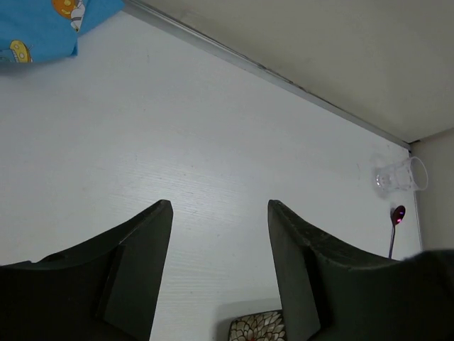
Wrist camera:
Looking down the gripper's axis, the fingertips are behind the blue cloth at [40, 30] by 10.3 in.
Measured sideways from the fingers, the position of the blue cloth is 8.7 in left.
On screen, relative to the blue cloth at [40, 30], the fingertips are lower.
